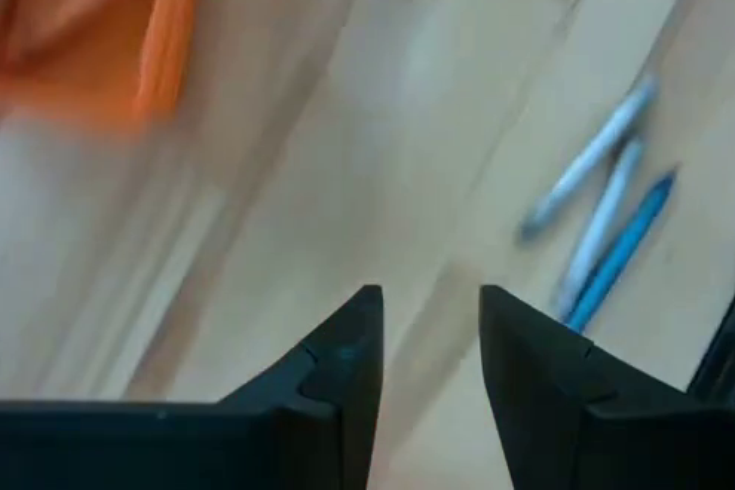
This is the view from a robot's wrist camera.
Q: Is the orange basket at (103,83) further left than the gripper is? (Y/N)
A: Y
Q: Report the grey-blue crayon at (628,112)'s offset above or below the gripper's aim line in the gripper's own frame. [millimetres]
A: up: 31 millimetres
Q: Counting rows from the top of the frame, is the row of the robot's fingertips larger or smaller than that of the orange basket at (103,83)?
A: larger
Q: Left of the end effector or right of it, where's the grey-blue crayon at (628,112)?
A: right
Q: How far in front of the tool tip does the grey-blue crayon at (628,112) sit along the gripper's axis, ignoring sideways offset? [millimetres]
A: 118 millimetres
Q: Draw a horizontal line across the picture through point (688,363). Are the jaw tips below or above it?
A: above
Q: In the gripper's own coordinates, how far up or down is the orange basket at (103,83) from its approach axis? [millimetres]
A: up: 45 millimetres
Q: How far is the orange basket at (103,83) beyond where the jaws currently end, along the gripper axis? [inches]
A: 3.6 inches
